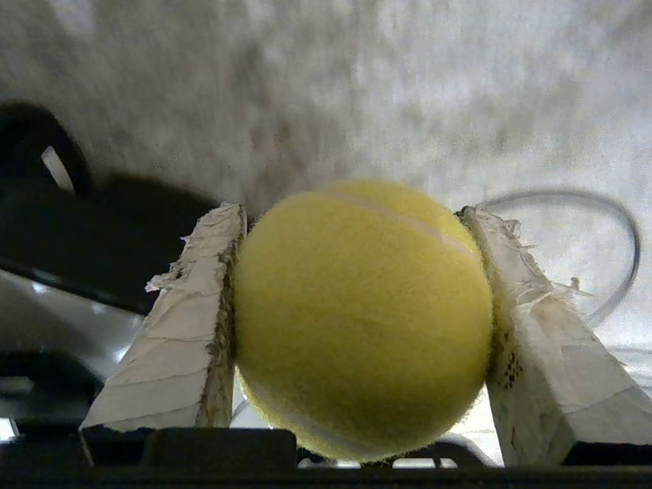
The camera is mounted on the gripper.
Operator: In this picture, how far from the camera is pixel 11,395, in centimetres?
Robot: It's roughly 31.7 cm from the lens.
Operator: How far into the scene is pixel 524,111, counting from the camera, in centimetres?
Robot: 42.9 cm.
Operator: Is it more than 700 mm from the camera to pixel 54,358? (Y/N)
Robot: N
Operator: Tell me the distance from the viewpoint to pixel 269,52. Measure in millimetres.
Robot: Roughly 399 mm from the viewpoint.
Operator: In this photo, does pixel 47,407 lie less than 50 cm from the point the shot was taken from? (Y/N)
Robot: Y
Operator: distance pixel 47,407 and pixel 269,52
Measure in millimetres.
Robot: Looks like 350 mm.
